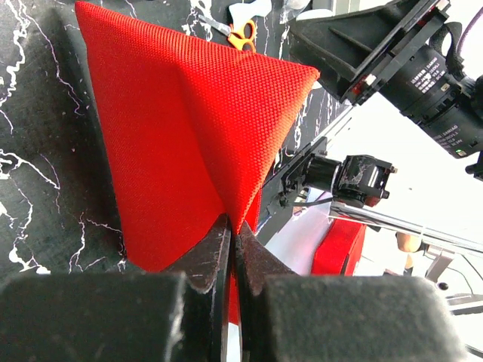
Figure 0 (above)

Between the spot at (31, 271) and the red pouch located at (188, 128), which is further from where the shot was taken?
the spot at (31, 271)
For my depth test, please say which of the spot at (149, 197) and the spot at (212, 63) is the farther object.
the spot at (149, 197)
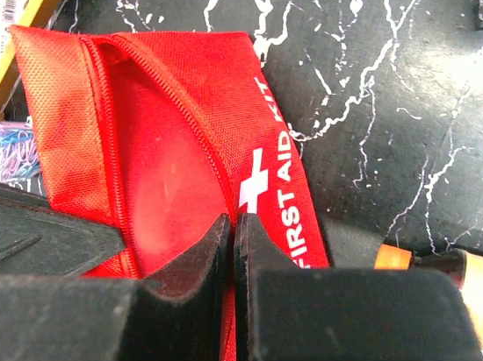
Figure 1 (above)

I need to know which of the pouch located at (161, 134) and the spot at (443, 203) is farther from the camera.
the spot at (443, 203)
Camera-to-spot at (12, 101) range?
~35.1 centimetres
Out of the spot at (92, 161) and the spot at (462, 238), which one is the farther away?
the spot at (462, 238)
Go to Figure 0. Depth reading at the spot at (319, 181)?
~55.0 centimetres
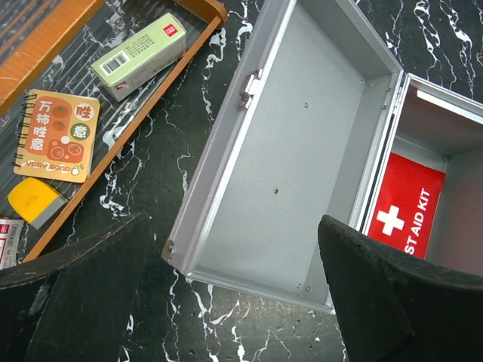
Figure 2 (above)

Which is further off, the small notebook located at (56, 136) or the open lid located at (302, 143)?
the small notebook
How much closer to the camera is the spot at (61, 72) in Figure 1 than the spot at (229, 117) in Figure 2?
7.2 centimetres
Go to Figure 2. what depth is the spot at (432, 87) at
~30.2 centimetres
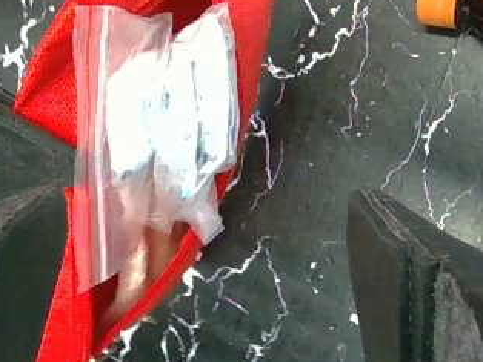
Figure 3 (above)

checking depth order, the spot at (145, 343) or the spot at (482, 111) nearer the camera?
the spot at (482, 111)
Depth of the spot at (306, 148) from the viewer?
~31.2 centimetres
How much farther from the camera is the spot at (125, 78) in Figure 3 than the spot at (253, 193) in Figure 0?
6.7 centimetres
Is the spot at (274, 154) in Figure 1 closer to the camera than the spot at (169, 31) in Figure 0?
nope
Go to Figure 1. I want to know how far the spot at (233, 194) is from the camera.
~14.3 centimetres
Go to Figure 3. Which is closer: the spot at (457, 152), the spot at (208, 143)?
the spot at (208, 143)
